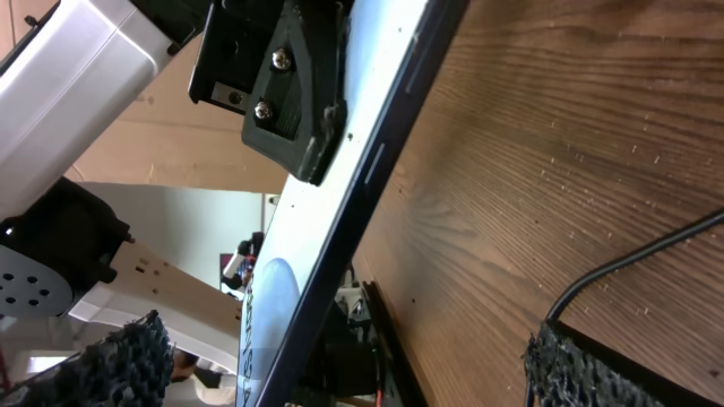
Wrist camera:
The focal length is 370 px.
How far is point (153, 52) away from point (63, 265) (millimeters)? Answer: Close to 177 mm.
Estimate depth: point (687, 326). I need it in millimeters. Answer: Point (687, 326) sits about 150 mm away.
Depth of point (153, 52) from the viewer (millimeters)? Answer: Point (153, 52) sits about 212 mm away.
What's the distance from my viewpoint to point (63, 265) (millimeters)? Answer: It's about 270 mm away.
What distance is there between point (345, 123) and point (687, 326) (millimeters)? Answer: Estimated: 165 mm.
